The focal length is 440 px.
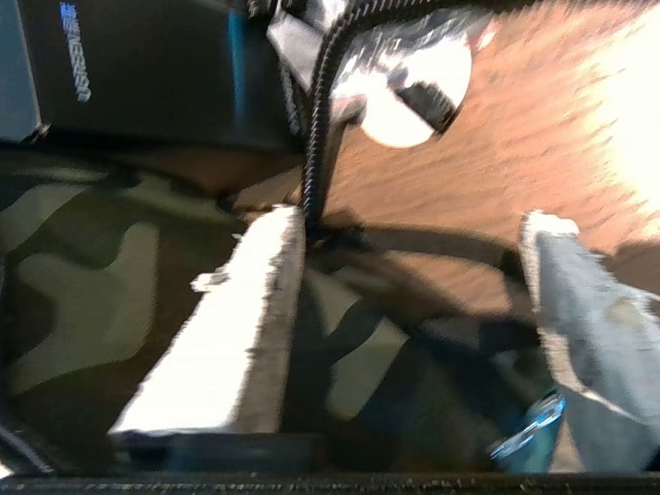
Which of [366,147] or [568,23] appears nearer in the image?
[568,23]

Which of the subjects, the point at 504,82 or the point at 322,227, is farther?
the point at 322,227

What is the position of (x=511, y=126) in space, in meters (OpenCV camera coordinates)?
(0.145, -0.096, 0.343)

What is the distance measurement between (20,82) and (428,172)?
0.974 ft

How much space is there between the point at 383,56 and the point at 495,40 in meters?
0.095

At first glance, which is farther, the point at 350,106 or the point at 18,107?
the point at 350,106

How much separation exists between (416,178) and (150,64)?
0.756 feet

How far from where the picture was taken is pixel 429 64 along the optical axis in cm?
37.0

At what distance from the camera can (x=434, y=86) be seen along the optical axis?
0.372 m

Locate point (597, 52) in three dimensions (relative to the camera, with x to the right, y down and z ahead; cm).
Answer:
(19.2, -14.1, 30.1)

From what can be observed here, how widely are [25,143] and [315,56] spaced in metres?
0.237

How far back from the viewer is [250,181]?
1.622ft

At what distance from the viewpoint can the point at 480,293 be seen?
371mm

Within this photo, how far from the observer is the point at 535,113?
330 mm

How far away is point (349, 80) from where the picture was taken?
1.342 feet

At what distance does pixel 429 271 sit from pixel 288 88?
8.68 inches

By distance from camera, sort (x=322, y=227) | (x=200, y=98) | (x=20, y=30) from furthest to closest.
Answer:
1. (x=322, y=227)
2. (x=200, y=98)
3. (x=20, y=30)

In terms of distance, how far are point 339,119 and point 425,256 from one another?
158mm

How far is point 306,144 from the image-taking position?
17.46 inches

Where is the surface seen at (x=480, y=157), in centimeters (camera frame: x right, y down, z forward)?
(12.6, -7.5, 36.0)

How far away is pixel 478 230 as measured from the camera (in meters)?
0.367

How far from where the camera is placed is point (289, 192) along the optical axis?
49.3 cm

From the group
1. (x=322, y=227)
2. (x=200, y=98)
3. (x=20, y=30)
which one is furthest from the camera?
(x=322, y=227)
